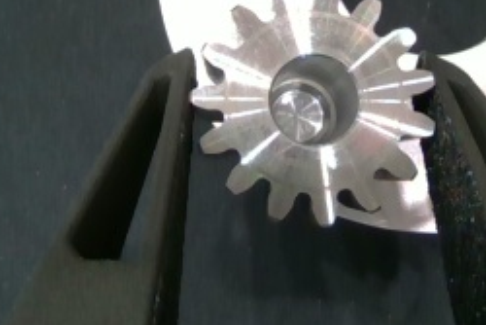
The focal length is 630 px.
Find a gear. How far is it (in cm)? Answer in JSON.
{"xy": [313, 92], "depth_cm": 10.9}
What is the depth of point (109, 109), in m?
0.163
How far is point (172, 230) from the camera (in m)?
0.088
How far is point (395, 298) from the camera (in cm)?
16.1
